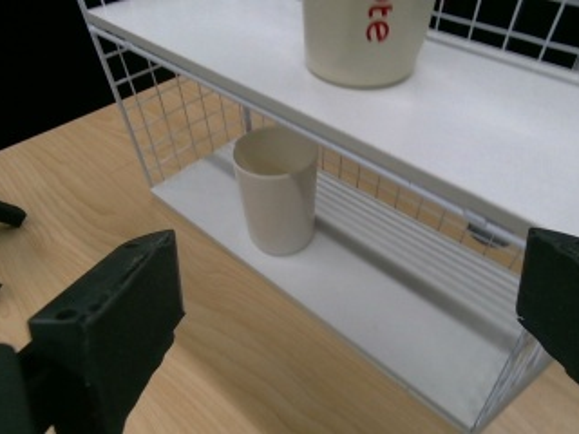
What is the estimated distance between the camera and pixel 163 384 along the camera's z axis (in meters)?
0.32

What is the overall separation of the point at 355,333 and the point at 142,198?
295 millimetres

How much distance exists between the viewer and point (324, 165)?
48.8 centimetres

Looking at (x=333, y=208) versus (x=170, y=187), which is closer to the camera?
(x=333, y=208)

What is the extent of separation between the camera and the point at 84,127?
578 mm

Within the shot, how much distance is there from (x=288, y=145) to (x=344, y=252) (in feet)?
0.38

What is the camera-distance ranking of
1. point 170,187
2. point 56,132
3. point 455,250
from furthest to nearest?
point 56,132
point 170,187
point 455,250

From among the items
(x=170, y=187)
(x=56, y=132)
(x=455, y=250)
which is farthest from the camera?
(x=56, y=132)

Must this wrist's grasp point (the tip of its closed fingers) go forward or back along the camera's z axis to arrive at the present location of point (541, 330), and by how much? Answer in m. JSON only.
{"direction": "back", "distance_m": 0.030}

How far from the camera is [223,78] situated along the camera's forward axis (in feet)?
0.78

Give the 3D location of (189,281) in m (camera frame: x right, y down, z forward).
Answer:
(-0.095, 0.061, 0.383)

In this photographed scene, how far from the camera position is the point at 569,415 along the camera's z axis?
285 mm

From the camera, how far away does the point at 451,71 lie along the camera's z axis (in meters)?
0.23

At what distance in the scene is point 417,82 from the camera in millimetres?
224

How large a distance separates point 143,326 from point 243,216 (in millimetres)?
348

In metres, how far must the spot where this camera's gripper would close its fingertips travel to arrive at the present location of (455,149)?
0.10

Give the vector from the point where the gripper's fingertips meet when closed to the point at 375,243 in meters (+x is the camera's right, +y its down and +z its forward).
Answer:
(0.071, 0.020, 0.279)

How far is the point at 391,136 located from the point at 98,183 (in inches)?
16.27

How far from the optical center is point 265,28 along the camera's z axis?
0.929 feet

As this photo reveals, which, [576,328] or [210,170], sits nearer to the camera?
[576,328]

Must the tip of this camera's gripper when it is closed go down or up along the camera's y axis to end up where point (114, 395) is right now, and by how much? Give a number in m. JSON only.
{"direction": "down", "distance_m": 0.023}

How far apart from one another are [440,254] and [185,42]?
289 mm

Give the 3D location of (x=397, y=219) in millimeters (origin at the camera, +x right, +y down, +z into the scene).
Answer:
(115, 3, 413)

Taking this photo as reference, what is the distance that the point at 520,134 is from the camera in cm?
18.9

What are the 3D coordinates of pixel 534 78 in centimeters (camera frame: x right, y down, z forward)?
(14.7, -8.3, 22.6)

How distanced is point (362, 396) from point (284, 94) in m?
0.23

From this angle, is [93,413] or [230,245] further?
[230,245]
